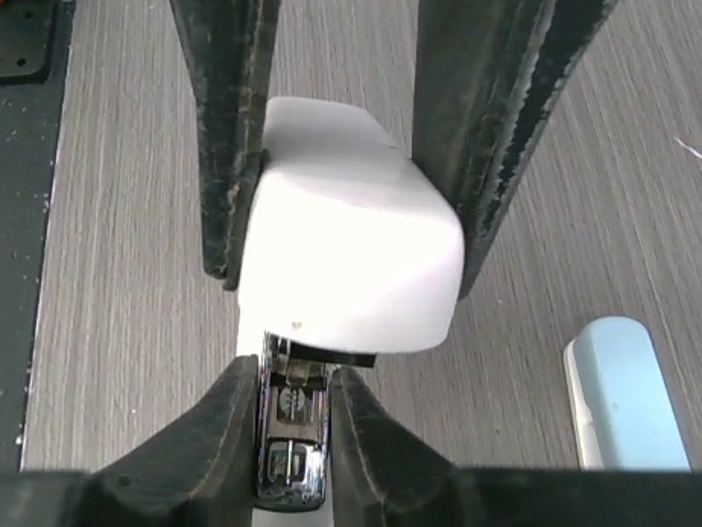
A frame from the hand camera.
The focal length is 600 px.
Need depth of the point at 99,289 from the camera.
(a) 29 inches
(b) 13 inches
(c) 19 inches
(b)

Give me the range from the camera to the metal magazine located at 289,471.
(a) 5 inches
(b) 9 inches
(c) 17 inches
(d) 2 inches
(a)

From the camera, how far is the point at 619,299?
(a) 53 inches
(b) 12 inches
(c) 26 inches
(b)

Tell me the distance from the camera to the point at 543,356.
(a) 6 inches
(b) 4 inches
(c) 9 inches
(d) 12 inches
(d)

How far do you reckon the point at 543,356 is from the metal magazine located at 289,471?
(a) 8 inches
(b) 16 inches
(a)

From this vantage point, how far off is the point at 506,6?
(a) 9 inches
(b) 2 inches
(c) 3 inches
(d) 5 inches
(c)

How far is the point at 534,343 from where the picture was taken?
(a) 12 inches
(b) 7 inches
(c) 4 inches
(a)

